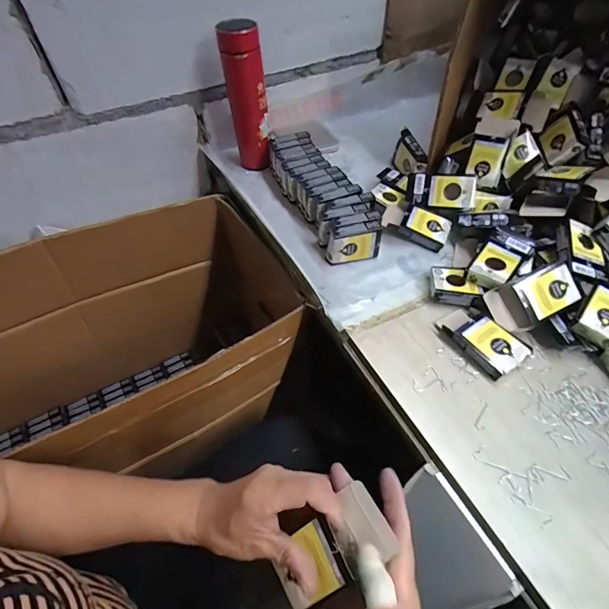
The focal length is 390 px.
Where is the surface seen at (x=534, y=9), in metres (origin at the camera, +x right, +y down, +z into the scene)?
(0.399, -0.512, 0.670)

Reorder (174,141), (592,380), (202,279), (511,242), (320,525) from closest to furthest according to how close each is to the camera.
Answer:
(320,525), (592,380), (511,242), (174,141), (202,279)

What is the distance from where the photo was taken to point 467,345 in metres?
0.461

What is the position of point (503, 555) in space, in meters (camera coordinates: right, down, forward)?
(0.174, 0.220, 0.344)

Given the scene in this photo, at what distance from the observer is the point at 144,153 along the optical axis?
2.351ft

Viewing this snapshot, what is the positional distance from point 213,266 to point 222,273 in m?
0.029

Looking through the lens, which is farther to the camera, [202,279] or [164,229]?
[202,279]

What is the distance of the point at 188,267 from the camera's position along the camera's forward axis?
819 millimetres

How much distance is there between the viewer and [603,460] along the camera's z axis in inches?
15.17

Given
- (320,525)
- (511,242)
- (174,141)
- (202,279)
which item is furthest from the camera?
(202,279)

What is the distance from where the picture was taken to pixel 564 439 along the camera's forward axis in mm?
401

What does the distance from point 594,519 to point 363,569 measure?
23.8 centimetres

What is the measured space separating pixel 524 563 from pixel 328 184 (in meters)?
0.516

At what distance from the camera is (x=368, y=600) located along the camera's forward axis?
0.820 feet

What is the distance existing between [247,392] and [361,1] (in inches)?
31.16

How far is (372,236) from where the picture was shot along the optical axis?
0.549 meters

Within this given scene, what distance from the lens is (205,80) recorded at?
0.709 m

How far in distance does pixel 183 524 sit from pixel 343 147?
0.713 metres

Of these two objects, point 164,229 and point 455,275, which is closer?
point 455,275

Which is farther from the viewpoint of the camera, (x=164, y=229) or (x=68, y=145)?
(x=164, y=229)

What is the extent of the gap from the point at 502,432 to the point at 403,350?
0.439ft

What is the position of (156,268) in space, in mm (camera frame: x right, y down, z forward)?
(-297, -72, 783)

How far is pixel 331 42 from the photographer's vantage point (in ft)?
2.677
